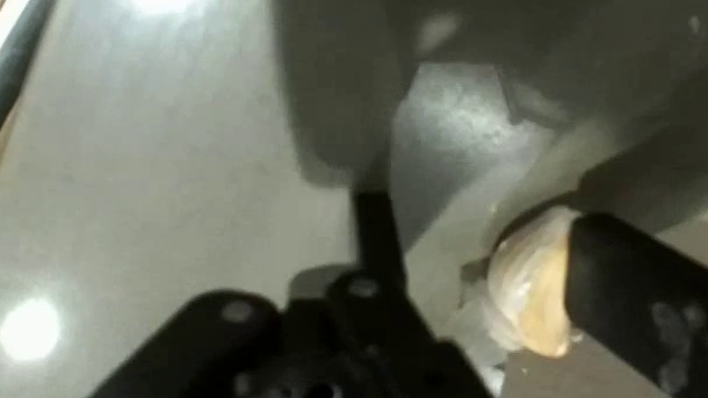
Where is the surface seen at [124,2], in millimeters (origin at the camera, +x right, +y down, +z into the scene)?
(-40, -34, 147)

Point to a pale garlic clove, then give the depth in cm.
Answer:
[539,281], 17.0 cm

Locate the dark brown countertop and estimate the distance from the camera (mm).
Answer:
(115, 137), 162 mm

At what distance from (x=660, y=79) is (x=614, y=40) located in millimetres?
12

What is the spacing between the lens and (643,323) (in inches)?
5.45

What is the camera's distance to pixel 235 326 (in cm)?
11.5

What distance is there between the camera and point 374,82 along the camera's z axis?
0.155 metres

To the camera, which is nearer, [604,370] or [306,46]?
[306,46]

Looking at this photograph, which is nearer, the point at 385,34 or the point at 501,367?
the point at 385,34

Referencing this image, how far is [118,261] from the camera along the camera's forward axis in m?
0.178

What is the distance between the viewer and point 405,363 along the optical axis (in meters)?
0.100

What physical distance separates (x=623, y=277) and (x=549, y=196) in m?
0.028

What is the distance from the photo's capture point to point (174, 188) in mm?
168

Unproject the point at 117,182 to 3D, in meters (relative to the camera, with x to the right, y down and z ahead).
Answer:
(-0.047, -0.003, 0.167)

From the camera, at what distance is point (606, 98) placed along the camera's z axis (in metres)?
0.156

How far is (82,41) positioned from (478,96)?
7.2 centimetres

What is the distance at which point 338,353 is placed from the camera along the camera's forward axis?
118 millimetres

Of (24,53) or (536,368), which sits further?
(24,53)

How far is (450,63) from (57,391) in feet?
0.396
